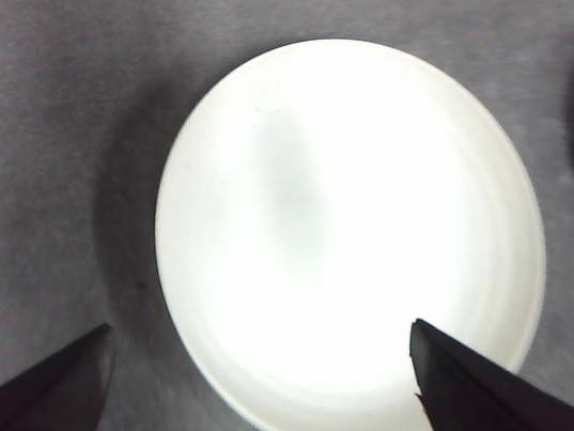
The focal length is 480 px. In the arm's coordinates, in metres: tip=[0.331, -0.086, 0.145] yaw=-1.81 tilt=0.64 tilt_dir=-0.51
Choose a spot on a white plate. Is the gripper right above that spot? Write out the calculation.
White plate: at (347, 244)
Where the gripper would land: (222, 341)
Gap right in the image ≈ 0.069 m
Gap up in the image ≈ 0.051 m
Image right, in the arm's axes = (cos(yaw), sin(yaw)) = (cos(-1.81), sin(-1.81)) = (-0.237, -0.972)
Image up, in the arm's axes = (-sin(yaw), cos(yaw)) = (0.972, -0.237)
Move = gap right * image right + gap up * image up = 0.069 * (-0.237, -0.972) + 0.051 * (0.972, -0.237) = (0.033, -0.079) m
Goal = tip + move = (0.331, -0.086) + (0.033, -0.079) = (0.364, -0.165) m
Length of the move = sqrt(0.033^2 + (-0.079)^2) = 0.086 m
Lined up (within 0.02 m)? 0.086 >= 0.02, so no
